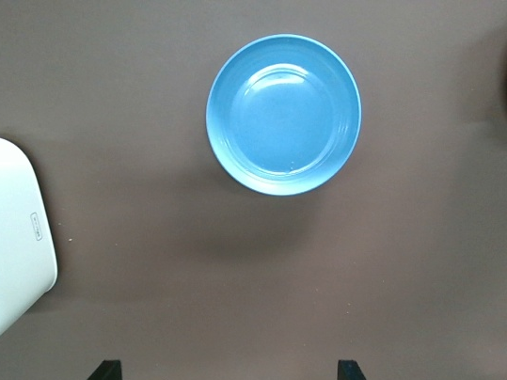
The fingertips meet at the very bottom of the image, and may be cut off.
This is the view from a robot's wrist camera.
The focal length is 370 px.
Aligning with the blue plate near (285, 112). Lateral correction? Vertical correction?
right 5.0 centimetres; up 18.9 centimetres
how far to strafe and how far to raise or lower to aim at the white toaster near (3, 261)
left 27.5 centimetres; up 0.5 centimetres
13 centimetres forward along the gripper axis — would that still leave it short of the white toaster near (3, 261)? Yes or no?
yes
